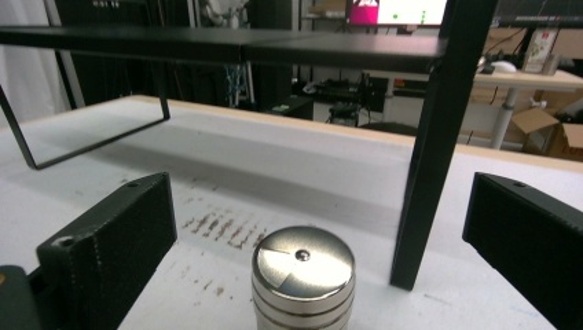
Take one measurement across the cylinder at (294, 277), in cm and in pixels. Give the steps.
Actual span ≈ 3.8 cm
Endpoints: (252, 277), (355, 277)
Span in pixels = 355 − 252 = 103 px
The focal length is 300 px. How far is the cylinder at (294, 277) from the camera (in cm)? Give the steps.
Depth = focal length × actual span / span in pixels = 300 × 3.8 / 103 = 11.1 cm
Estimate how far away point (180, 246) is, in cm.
23.3
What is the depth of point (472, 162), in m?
0.374
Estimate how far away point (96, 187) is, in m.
0.309
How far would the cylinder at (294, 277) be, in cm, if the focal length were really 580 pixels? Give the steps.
Depth = focal length × actual span / span in pixels = 580 × 3.8 / 103 = 21.4 cm
